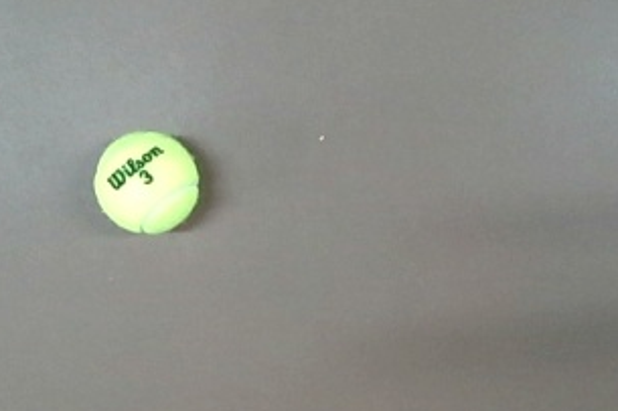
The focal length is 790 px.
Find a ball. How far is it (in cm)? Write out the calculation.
Position in the image: (146, 177)
Endpoints: (94, 183), (197, 183)
Apparent size = 197 - 94 = 103 px
Actual size ≈ 6.7 cm
Distance = focal length × actual size / apparent size = 790 × 6.7 / 103 = 51.4 cm
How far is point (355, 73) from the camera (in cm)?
55.2
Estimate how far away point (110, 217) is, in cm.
52.4
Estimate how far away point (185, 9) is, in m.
0.54
